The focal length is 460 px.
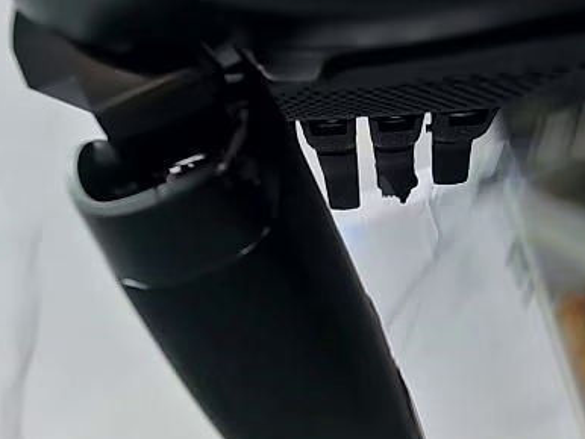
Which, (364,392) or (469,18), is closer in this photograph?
(469,18)

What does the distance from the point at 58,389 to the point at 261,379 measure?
78.8cm

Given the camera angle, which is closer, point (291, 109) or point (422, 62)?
point (422, 62)

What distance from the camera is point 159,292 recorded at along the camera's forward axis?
6.5cm

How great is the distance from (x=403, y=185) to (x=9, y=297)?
73.5cm

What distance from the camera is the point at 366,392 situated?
0.072 meters

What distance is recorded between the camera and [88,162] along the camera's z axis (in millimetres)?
62

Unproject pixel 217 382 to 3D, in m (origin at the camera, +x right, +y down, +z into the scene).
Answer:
(-0.011, 0.025, 0.070)

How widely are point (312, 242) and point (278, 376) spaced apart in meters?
0.022

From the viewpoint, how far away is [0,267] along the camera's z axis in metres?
0.731

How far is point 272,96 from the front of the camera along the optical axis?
0.064 metres

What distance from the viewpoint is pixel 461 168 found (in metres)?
0.185

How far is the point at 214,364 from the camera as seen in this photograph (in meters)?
0.069

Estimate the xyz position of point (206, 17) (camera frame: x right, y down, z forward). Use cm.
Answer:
(-1.0, -2.3, 5.3)

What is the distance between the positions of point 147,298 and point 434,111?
0.058 meters

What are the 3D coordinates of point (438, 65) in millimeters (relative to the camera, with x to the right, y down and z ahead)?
(19, -20, 58)

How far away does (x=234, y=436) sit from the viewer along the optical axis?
0.075 metres

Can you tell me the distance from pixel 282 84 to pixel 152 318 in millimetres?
38

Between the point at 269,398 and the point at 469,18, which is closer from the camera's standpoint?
the point at 469,18

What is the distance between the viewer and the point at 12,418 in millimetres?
753
